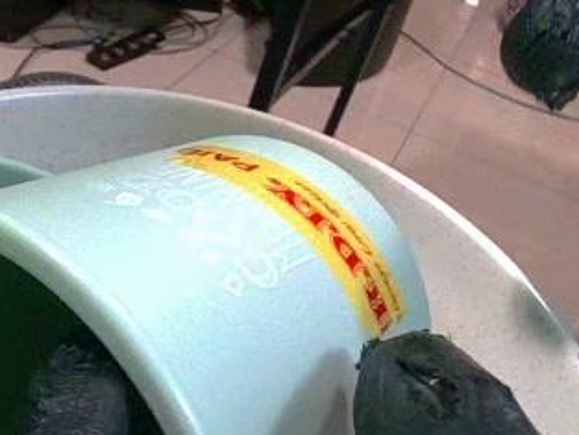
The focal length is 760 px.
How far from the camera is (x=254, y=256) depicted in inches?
4.16

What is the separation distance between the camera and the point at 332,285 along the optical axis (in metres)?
0.115

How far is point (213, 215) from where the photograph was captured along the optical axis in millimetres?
109

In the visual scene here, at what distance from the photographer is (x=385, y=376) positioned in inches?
3.29

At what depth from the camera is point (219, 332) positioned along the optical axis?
9.1 centimetres

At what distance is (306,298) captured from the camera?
0.360ft

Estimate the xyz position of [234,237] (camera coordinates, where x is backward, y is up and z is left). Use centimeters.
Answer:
(-10.4, -0.3, 0.8)

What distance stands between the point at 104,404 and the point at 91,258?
0.78 inches

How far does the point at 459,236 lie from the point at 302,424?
14.3 centimetres

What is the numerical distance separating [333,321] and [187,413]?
39 millimetres

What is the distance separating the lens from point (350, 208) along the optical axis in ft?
0.399

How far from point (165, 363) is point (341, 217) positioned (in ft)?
0.156

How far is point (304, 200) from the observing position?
115mm

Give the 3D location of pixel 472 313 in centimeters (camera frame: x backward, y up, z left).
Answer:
(-22.3, -2.8, -5.2)

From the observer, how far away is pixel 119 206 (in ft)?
0.312

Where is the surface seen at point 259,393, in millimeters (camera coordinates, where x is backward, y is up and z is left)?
(-91, -22, 4)

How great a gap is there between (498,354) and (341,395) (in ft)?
0.382
